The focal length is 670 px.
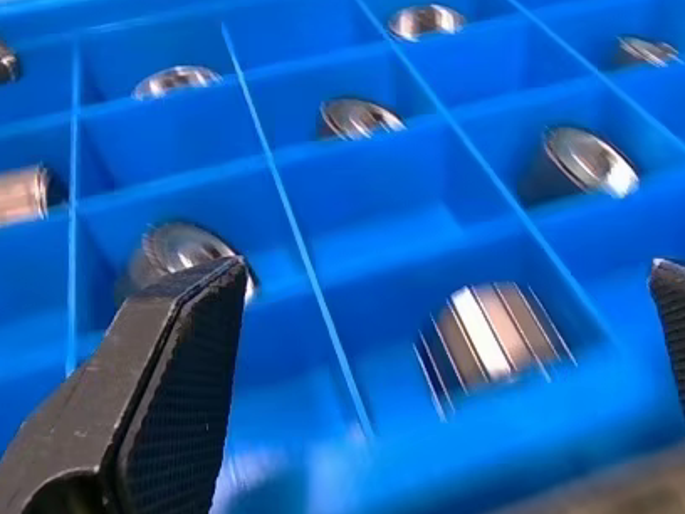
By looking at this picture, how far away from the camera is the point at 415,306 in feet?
0.549

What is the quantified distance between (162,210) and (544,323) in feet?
0.359

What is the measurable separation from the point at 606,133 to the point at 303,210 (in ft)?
0.327

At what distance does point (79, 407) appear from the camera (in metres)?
0.066

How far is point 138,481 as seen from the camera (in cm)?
6.4

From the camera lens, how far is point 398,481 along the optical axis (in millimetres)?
101

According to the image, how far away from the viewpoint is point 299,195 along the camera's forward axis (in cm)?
19.7

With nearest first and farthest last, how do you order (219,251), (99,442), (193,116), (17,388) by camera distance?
(99,442), (17,388), (219,251), (193,116)

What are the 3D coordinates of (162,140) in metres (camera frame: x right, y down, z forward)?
(-0.060, -0.039, 0.222)

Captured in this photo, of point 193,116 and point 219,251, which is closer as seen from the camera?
point 219,251

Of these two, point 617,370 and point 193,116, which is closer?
point 617,370

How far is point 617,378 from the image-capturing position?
0.356ft

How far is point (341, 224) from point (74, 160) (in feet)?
0.271

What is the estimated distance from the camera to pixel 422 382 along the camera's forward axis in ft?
0.545

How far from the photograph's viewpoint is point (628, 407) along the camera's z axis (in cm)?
10.6

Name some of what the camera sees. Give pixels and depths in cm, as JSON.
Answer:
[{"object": "metal roller", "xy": [494, 331], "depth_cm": 14.7}, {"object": "blue tray", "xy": [351, 71], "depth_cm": 22.9}]

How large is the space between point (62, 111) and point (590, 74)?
0.193m

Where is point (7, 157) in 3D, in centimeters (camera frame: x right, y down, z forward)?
(-10.7, -3.2, 21.3)
